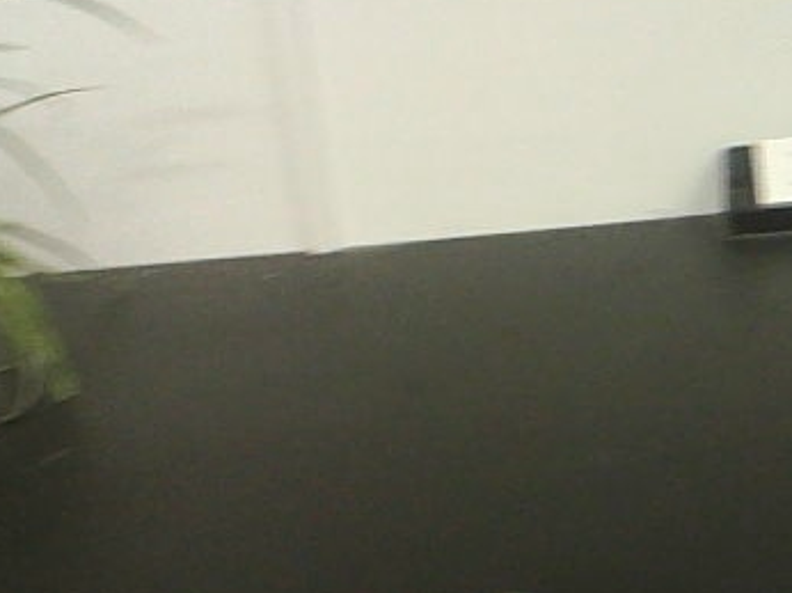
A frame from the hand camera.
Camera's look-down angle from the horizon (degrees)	18
